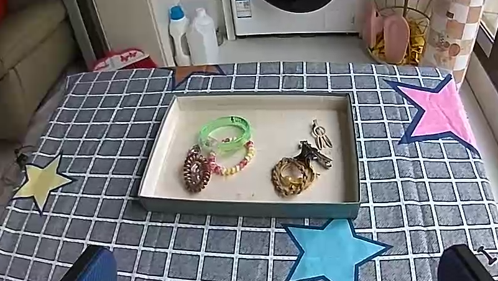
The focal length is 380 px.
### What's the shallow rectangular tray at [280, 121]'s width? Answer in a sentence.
From the image, the width of the shallow rectangular tray at [280, 121] is estimated at 30.3 cm.

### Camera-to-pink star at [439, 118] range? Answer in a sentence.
Looking through the camera, the pink star at [439, 118] is about 59.2 cm away.

